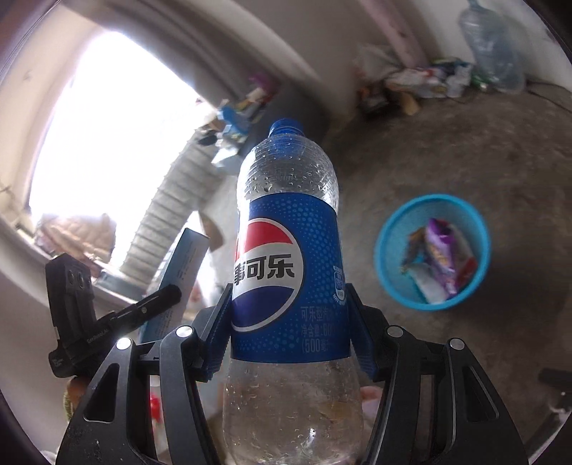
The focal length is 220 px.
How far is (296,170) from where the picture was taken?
0.120 meters

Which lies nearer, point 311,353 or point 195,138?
point 311,353

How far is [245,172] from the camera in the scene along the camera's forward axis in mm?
133

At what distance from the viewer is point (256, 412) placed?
0.226 feet

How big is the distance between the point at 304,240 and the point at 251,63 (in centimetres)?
147.1

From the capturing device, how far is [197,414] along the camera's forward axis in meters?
0.043

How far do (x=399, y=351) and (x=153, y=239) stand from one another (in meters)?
2.744

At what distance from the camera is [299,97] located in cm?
106.4

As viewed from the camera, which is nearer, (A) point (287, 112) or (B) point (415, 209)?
(B) point (415, 209)

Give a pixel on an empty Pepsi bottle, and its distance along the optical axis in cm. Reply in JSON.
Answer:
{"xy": [286, 258], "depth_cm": 9.7}

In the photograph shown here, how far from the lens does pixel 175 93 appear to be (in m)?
1.669

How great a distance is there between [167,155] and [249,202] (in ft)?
7.827

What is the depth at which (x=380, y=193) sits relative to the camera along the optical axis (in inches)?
29.95

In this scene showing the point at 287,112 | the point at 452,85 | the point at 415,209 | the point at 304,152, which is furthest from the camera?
the point at 287,112

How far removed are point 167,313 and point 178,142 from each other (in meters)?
2.290

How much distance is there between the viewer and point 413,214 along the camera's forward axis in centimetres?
44.9

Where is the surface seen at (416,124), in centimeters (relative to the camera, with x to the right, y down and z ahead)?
(53.6, -48.4, 76.1)

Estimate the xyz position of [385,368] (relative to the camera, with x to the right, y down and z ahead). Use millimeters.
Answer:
(32, 47, 63)

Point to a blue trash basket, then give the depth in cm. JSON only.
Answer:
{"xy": [393, 222], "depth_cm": 45.6}
